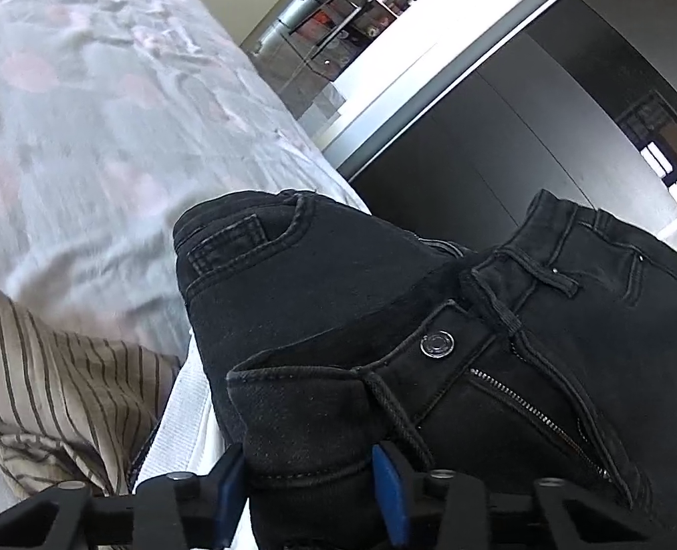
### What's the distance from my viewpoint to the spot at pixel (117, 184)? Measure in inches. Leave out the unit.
16.2

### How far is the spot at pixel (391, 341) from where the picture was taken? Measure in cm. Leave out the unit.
24.5

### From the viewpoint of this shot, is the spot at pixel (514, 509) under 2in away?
nope

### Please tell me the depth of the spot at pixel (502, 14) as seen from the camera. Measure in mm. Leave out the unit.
1503

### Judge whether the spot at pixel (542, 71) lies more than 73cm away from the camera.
yep

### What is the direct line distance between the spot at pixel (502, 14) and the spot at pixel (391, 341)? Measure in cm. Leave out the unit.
167.3

